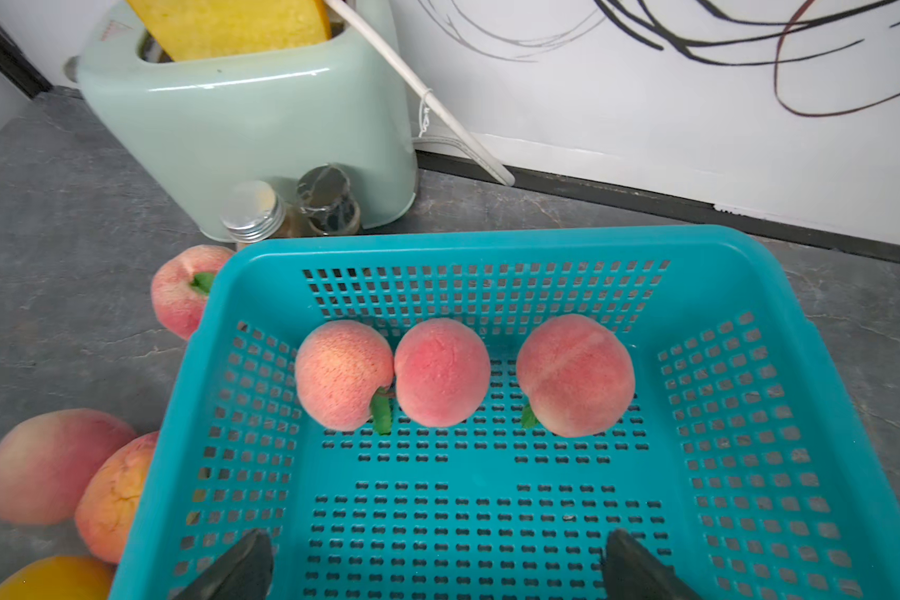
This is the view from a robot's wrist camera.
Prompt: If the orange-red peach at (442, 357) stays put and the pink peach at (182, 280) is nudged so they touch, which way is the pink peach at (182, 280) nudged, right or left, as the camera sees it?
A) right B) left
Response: A)

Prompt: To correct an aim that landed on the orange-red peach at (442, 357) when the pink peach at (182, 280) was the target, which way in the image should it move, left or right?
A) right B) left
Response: B)

